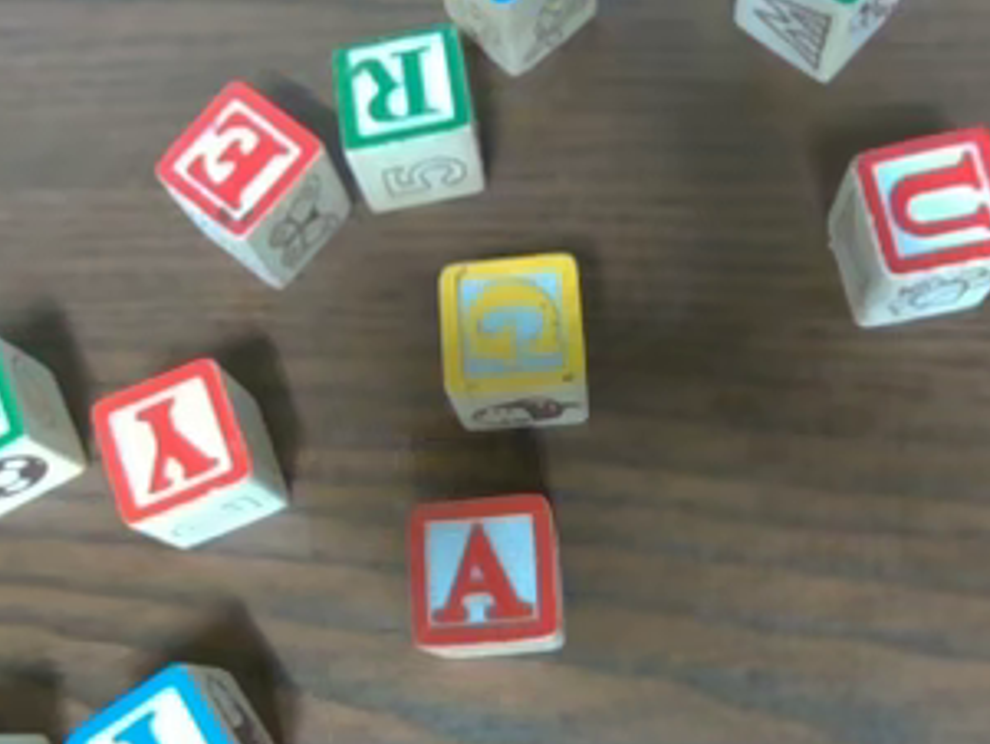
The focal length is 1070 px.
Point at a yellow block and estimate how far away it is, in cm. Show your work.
Pixel: (511, 334)
Edges: (508, 259), (517, 427)
Size in the image = √((517 - 508)² + (427 - 259)²) = 168 px
Actual size ≈ 3.7 cm
Distance from the camera = focal length · actual size / size in the image = 1070 · 3.7 / 168 = 23.6 cm
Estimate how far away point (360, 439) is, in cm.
26.0
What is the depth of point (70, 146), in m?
0.287
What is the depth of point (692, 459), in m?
0.250
